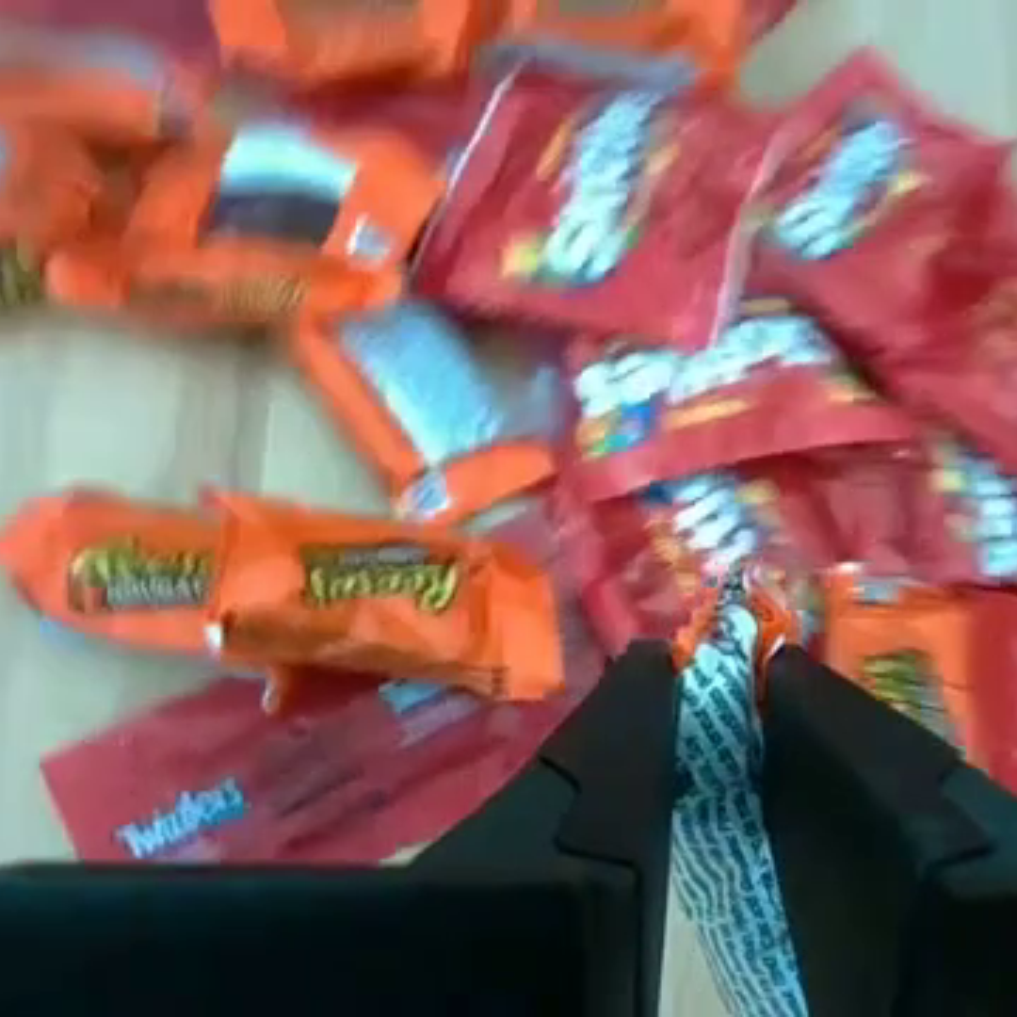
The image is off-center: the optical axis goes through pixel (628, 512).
(1) How is the candy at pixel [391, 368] positioned relative to the camera? Give its x, y, z in centimeters, where the axes are x right, y down, z forward.
Solution: (-5.2, -3.1, 19.8)
